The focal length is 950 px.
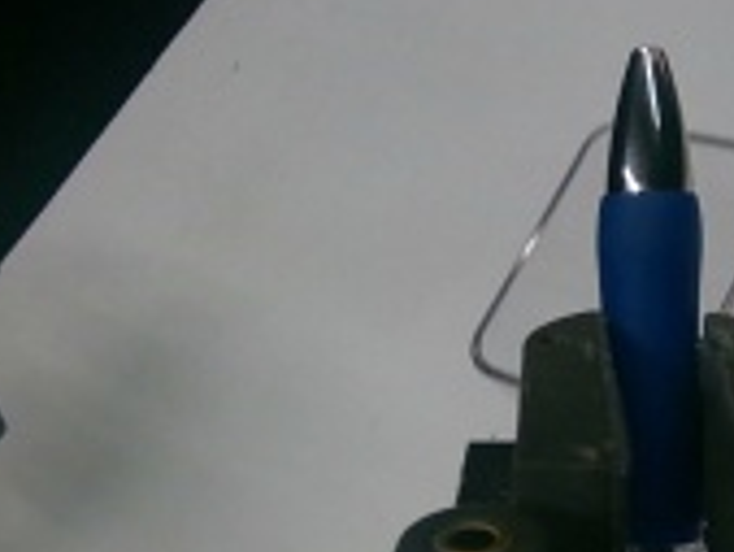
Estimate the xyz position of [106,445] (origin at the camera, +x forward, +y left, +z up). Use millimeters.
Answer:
(392, 98, -67)

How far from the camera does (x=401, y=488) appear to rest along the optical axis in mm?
306

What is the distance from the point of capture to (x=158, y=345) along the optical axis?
408mm

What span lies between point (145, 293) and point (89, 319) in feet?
0.098

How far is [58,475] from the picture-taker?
15.64 inches

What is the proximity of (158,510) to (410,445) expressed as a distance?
0.104 metres

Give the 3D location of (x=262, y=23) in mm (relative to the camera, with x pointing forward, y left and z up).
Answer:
(491, 48, 122)

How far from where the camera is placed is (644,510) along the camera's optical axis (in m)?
0.095

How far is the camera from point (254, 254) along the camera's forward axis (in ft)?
1.330

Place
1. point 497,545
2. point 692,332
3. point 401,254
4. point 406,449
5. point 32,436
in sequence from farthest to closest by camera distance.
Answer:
1. point 32,436
2. point 401,254
3. point 406,449
4. point 692,332
5. point 497,545

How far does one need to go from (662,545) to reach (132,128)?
0.444 m

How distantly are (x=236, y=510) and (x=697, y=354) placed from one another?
26.5cm

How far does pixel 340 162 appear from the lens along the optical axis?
40.6 cm

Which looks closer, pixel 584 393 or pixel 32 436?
pixel 584 393

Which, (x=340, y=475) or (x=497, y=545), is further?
(x=340, y=475)

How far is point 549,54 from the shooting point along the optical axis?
1.221ft

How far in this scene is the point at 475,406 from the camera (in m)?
0.305

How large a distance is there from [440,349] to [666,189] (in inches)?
9.26

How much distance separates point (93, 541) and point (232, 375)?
77 millimetres

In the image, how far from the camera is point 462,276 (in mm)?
338

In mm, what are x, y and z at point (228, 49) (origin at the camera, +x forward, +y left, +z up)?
(497, 65, 110)

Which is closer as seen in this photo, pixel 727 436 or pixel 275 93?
pixel 727 436

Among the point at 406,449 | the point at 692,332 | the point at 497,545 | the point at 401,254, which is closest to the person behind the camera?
the point at 497,545
